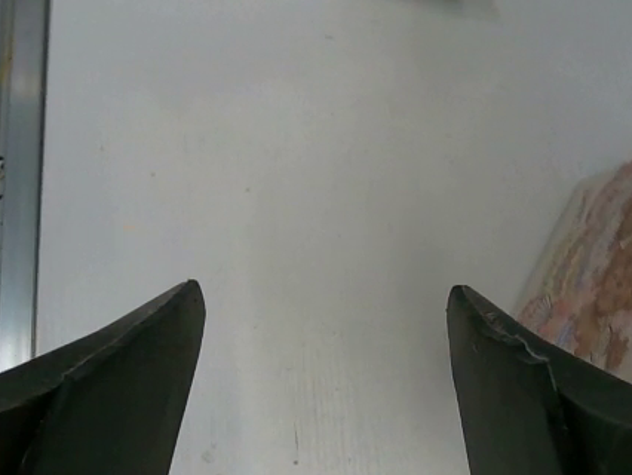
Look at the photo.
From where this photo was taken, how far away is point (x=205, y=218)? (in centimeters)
40.3 centimeters
